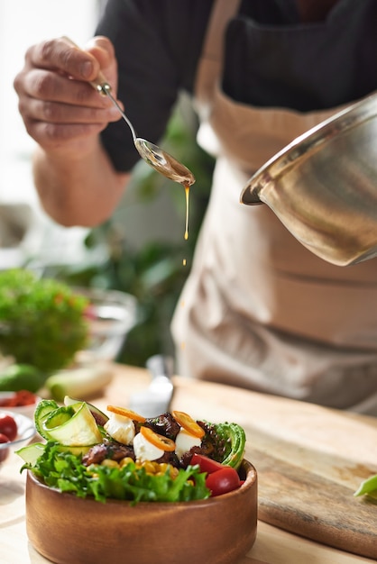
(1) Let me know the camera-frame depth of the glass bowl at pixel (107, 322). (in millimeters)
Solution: 1509 millimeters
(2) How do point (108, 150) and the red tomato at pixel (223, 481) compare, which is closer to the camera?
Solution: The red tomato at pixel (223, 481)
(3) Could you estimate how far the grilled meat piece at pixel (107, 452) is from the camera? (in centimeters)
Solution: 86.7 centimeters
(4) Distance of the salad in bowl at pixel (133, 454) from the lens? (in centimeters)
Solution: 88.4 centimeters
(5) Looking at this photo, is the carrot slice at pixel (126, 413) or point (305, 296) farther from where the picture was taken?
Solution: Point (305, 296)
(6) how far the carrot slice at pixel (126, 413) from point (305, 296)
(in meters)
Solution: 0.444 meters
